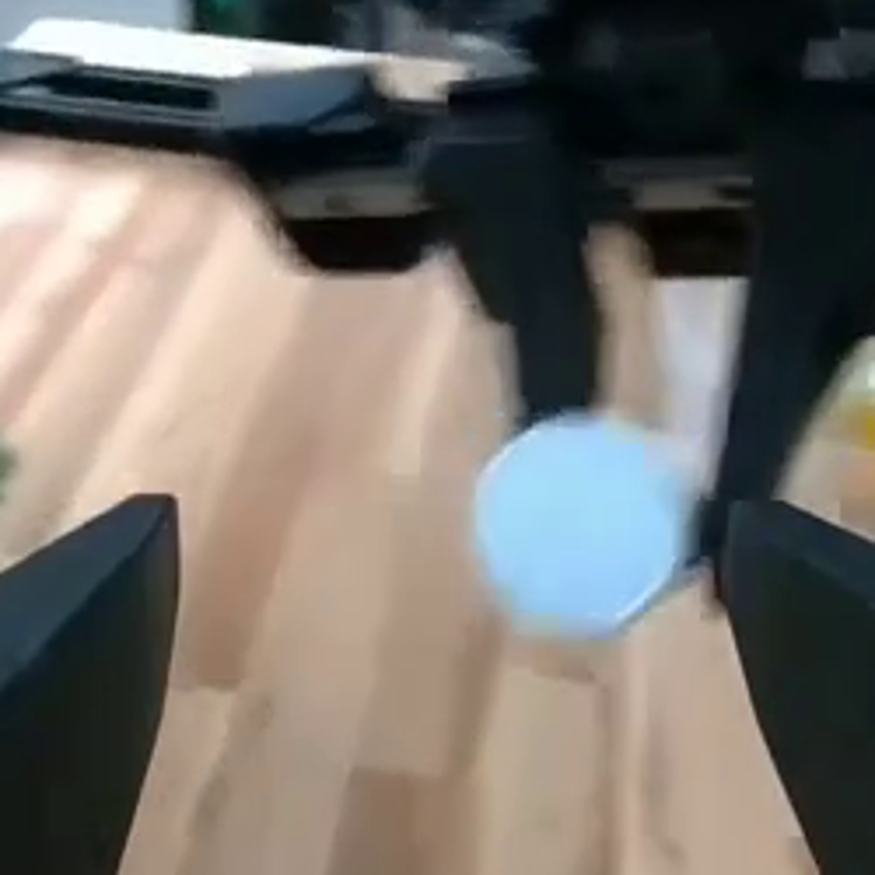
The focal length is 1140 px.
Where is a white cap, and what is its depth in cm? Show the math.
Pixel: (586, 488)
Edge pixels: (574, 634), (589, 414)
Size in pixels = sqrt((589 - 574)**2 + (634 - 414)**2) = 221 px
Physical size ~ 2.9 cm
Distance = focal length * physical size / size in pixels = 1140 * 2.9 / 221 = 15.0 cm
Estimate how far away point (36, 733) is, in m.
0.07
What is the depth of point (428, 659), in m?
0.41
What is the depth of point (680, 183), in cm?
22.5
